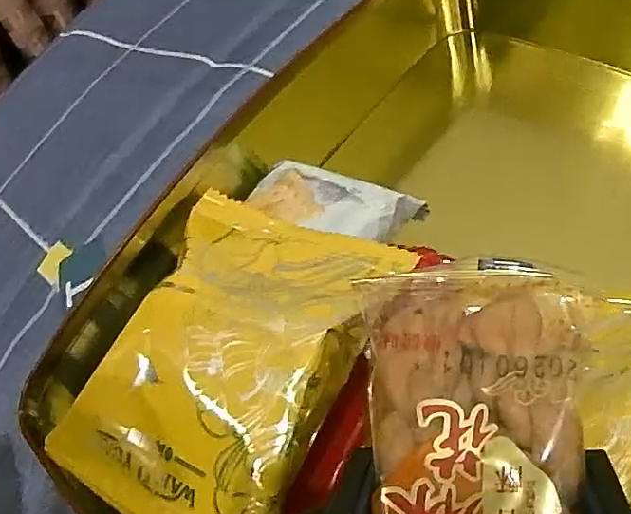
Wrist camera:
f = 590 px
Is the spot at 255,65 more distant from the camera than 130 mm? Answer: Yes.
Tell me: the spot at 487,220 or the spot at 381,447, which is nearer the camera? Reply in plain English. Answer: The spot at 381,447 is in front.
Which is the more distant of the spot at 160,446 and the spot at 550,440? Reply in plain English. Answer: The spot at 160,446 is deeper.
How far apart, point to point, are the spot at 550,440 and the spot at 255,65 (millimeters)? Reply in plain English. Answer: 240 mm or so.
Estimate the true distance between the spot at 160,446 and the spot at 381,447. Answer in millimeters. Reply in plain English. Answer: Straight line: 59 mm.
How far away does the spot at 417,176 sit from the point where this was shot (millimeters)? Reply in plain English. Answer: About 208 mm.
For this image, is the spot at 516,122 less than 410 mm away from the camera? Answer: Yes.
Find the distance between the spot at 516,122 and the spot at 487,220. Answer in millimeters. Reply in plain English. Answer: Roughly 48 mm.
